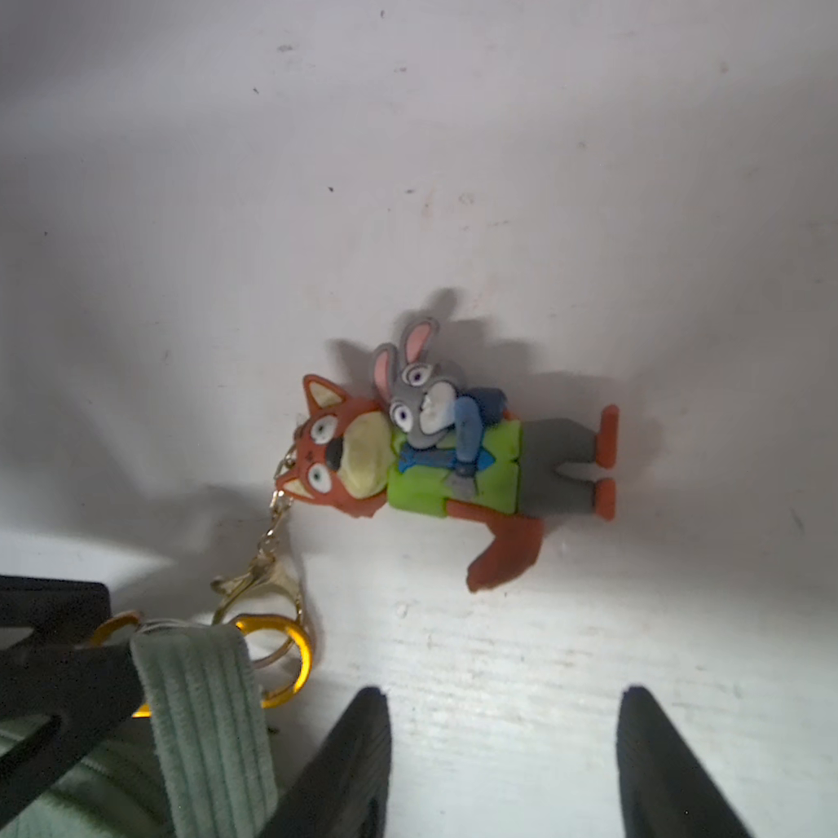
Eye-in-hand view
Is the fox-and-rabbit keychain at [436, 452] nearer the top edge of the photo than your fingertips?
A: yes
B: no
A
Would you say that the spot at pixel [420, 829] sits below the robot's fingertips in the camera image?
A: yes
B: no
A
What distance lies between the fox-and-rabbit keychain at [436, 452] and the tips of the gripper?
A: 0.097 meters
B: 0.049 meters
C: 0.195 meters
B
